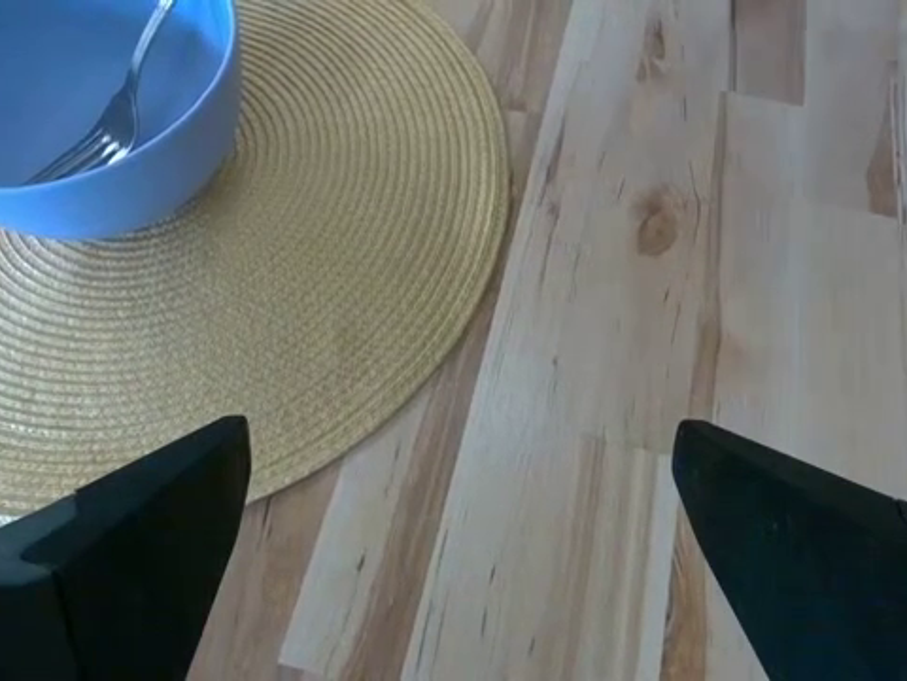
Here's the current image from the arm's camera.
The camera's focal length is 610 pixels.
How far to the side of the end effector does the bowl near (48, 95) lie? A rough figure will do.
Left: 19 centimetres
the fork relative to the jaws, all three axes please
A rough figure will do.
Left: 16 centimetres, then up: 6 centimetres, then forward: 23 centimetres
up or down, gripper frame, gripper line to the bowl, how far
A rough figure will do.
Up: 7 centimetres
Ignoring left-right and up-down, how far ahead of the fingers along the gripper's axis is the bowl? A rough figure will do.
23 centimetres
